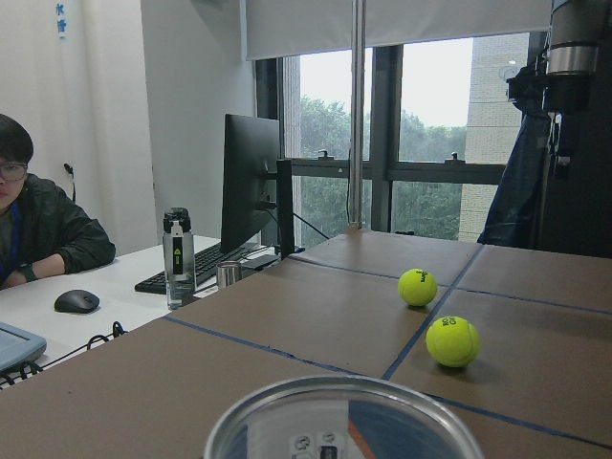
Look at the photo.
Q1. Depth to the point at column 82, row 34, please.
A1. approx. 2.27 m

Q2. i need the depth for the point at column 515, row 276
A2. approx. 0.97 m

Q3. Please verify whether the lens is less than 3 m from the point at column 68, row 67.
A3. yes

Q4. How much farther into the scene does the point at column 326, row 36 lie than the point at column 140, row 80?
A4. approx. 0.38 m

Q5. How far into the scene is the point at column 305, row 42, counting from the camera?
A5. approx. 2.67 m

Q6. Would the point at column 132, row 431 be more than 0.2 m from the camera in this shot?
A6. yes

